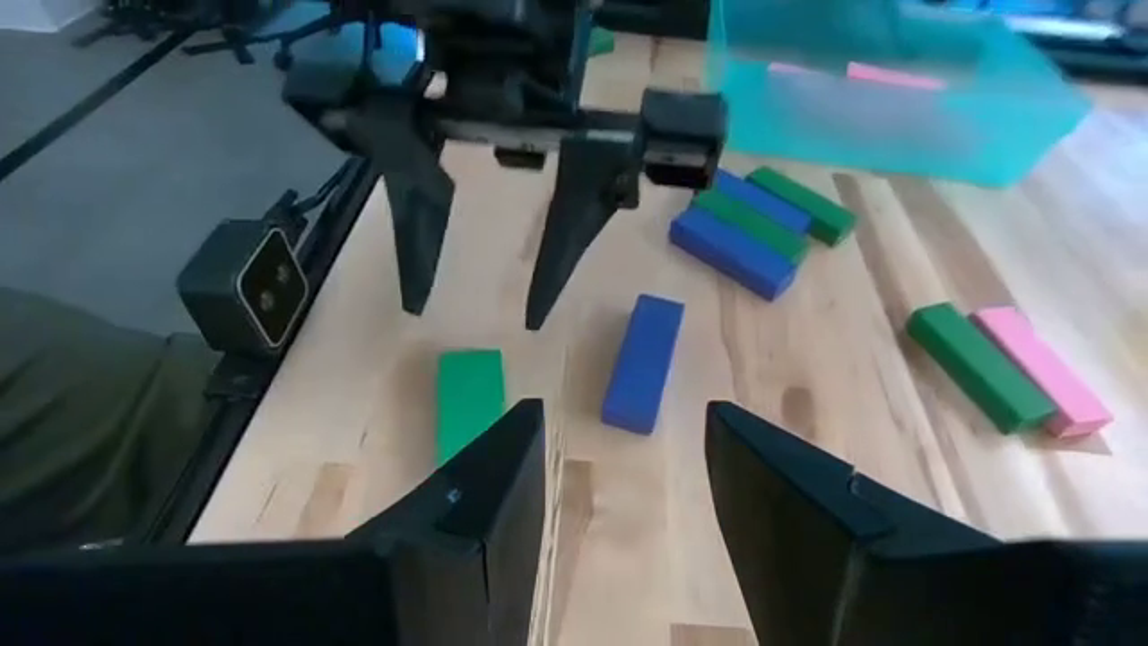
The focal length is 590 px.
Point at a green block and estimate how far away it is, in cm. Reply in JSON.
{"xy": [998, 386], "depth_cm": 28.5}
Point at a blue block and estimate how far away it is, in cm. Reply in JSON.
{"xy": [632, 404], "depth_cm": 25.9}
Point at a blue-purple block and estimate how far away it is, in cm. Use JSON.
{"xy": [775, 209], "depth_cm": 37.0}
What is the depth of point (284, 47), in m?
2.29
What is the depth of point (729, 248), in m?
0.34
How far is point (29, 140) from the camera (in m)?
1.77
